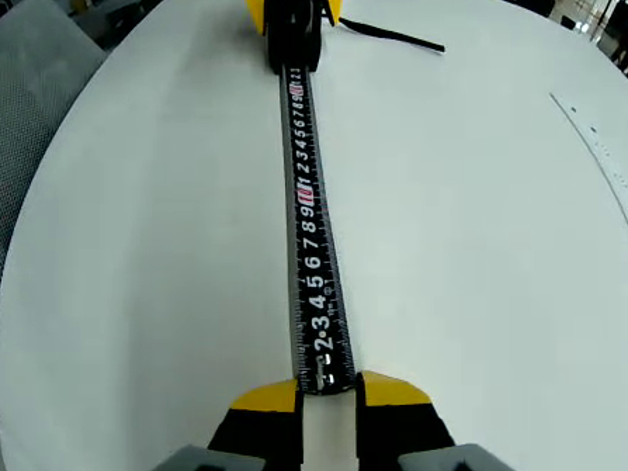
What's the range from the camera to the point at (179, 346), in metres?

Somewhere near 0.131 metres.

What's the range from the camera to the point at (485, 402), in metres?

Somewhere near 0.114 metres.

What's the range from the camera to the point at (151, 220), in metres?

Somewhere near 0.164 metres.

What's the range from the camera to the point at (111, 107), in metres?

Somewhere near 0.224 metres.

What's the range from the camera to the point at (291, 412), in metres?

Somewhere near 0.078 metres.

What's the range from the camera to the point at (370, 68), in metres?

Somewhere near 0.231 metres.

